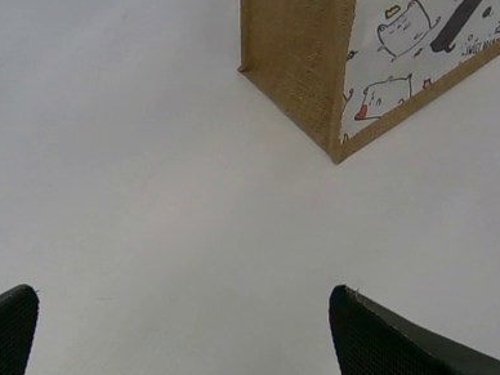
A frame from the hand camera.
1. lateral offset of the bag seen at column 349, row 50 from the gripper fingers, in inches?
4.3 in right
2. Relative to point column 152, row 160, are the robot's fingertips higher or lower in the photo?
lower
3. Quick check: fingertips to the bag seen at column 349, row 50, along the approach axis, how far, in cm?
about 22.5 cm
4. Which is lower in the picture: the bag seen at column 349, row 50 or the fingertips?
the fingertips
